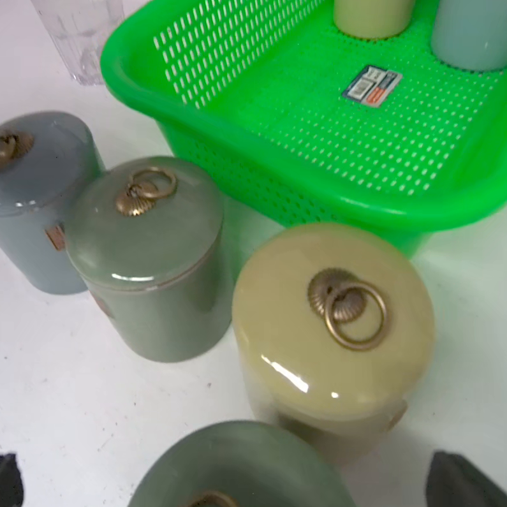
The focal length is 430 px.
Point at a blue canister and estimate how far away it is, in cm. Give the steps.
Position in the image: (29, 169)
Endpoints: (16, 265), (38, 113)
Size in pixels = √((38 − 16)² + (265 − 113)²) = 154 px
Real size ≈ 8.8 cm
Distance from the camera = focal length × real size ÷ size in pixels = 430 × 8.8 ÷ 154 = 24.6 cm
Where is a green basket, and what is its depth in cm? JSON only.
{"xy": [233, 60], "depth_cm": 38.2}
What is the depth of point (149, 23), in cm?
30.9
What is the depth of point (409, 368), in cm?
15.2
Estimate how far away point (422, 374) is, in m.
0.15
